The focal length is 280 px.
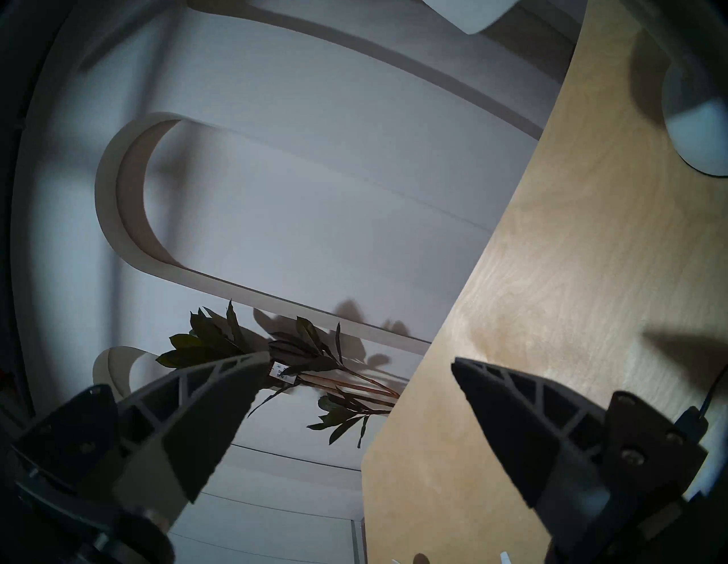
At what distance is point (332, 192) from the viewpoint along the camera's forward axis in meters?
1.426

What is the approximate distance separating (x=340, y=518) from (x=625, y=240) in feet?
8.876

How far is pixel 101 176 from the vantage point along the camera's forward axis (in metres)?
1.177

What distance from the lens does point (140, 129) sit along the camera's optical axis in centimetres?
120.4

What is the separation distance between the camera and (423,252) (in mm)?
1555

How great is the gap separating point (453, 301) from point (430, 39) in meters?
1.431

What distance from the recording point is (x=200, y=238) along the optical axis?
57.33 inches

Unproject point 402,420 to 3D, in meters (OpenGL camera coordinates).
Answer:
(0.084, -0.273, -0.524)

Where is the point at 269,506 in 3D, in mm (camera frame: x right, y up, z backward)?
(-711, -1777, -1911)

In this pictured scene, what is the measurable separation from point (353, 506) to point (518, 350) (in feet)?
7.862

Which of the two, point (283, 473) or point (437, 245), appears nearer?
point (437, 245)

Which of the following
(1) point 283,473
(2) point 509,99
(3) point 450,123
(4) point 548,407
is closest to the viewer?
(4) point 548,407

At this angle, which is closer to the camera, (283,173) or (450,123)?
(450,123)

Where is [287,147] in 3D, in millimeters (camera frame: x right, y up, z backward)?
(-328, 596, -1202)

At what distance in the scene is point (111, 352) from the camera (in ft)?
5.208

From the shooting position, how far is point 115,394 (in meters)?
1.661

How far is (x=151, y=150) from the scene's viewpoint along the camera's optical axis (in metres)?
1.299

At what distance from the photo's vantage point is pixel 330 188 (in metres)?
1.418

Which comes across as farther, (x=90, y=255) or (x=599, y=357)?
(x=90, y=255)

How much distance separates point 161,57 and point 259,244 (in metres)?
1.039

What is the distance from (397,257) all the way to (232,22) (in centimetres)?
140.7

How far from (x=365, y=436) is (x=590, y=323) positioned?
78.76 inches

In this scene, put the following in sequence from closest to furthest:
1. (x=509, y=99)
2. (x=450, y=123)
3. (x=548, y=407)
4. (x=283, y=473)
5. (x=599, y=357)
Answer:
(x=548, y=407) < (x=599, y=357) < (x=450, y=123) < (x=509, y=99) < (x=283, y=473)
